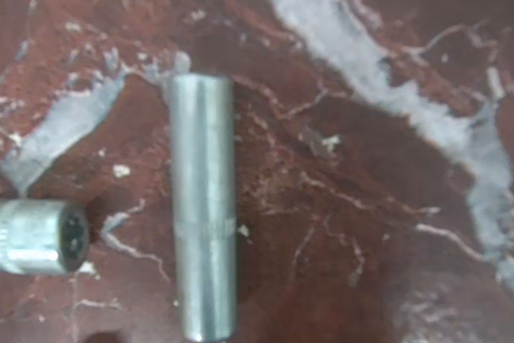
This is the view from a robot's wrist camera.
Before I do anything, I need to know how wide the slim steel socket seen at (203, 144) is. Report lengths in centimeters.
1.2
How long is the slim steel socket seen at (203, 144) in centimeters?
4.7
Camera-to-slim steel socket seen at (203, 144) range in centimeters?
7.8
